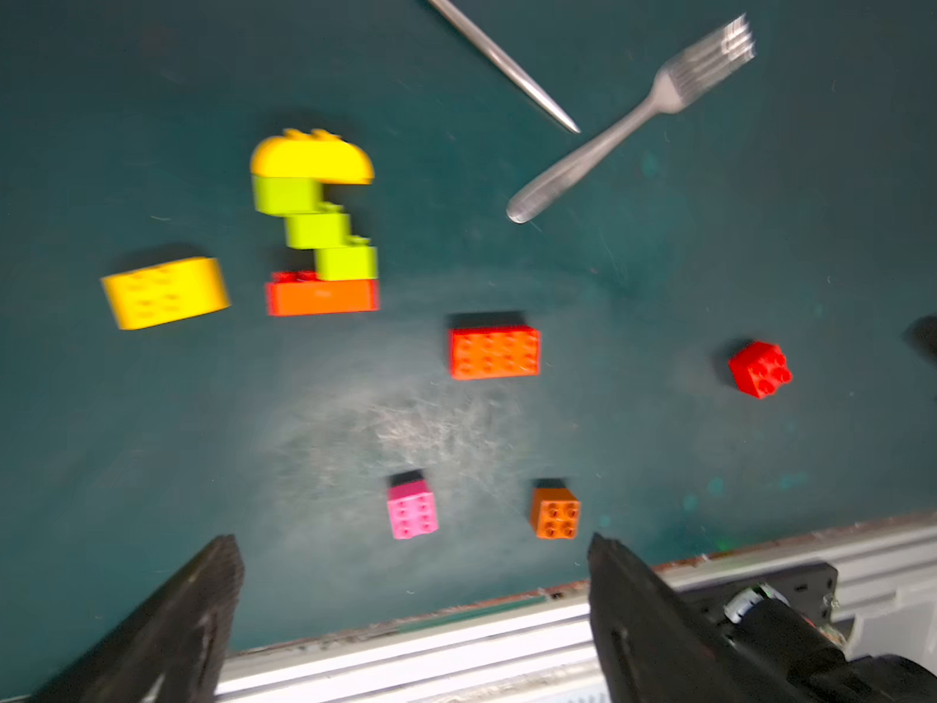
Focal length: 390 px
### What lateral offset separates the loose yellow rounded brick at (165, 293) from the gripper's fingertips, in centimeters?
15.7 cm to the left

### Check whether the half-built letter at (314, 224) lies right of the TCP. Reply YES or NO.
NO

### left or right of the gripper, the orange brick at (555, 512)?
right

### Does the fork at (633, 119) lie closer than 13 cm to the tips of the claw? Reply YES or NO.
NO

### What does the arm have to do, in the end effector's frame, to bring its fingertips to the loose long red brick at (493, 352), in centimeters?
5.6 cm to the right, 5.1 cm down and 19.2 cm forward

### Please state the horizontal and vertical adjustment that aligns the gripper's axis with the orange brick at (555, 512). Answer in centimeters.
11.4 cm to the right and 17.7 cm down

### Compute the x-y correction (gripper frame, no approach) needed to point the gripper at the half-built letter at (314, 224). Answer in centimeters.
6.3 cm to the left and 3.7 cm up

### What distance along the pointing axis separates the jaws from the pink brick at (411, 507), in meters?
0.153 m

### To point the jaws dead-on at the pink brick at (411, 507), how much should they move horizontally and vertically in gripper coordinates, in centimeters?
0.4 cm to the left and 15.7 cm down

